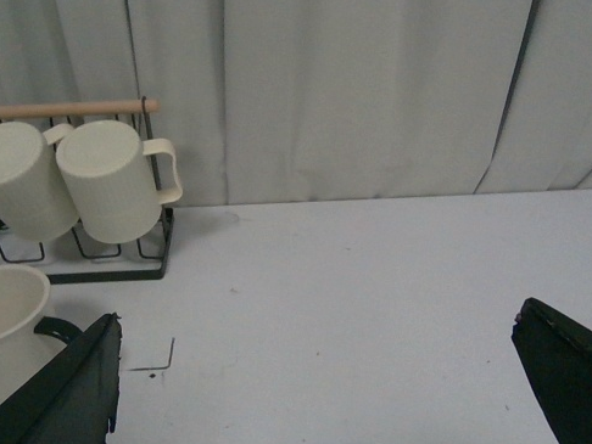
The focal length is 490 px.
The depth of pixel (288, 139) is 587 millimetres.
Seen from the camera, pixel (395, 183) lies at a depth of 655 millimetres.
The camera's distance to pixel (292, 324) is greater than its distance to pixel (584, 442) by 381 millimetres.
Pixel (535, 263) appears at a camera distance of 562 millimetres.
The estimated depth of pixel (425, 398) from the camera is 401 millimetres.
Pixel (584, 442) lies at a distance from pixel (40, 399) of about 89 millimetres.
The estimated depth of pixel (40, 399) from the camera is 71 millimetres.
Pixel (425, 398) and pixel (292, 324) sit about 134 millimetres from each other.
